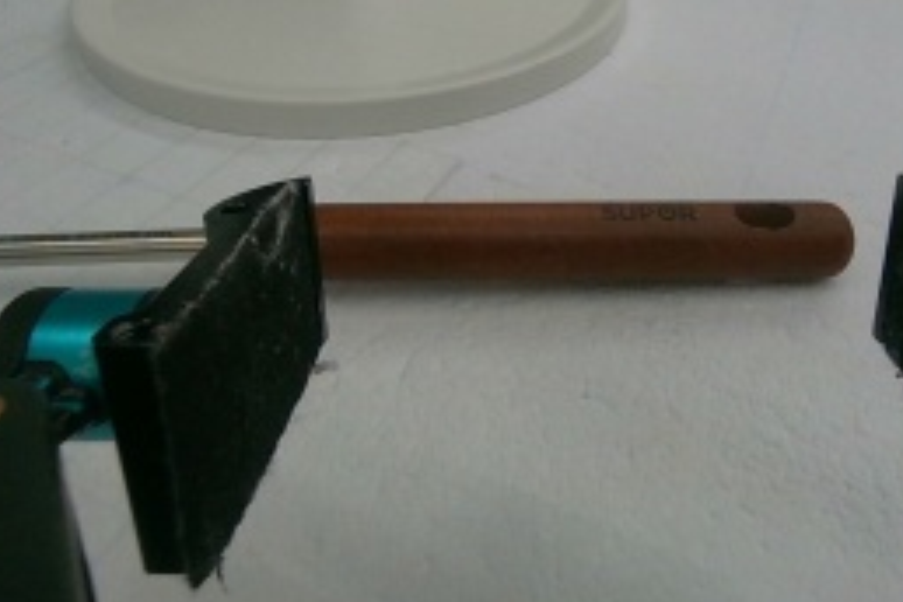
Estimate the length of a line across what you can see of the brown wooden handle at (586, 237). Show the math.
Physical size ~ 1.6 cm
Edge pixels: (586, 204), (586, 278)
Size in pixels = 278 - 204 = 74 px
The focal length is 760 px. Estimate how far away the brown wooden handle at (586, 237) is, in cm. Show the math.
Distance = focal length * physical size / size in pixels = 760 * 1.6 / 74 = 16.4 cm
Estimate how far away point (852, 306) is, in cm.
17.2
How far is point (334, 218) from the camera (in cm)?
16.6
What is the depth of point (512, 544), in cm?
12.7
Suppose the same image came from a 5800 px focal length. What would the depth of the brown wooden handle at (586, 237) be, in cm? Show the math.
Distance = focal length * physical size / size in pixels = 5800 * 1.6 / 74 = 125.4 cm
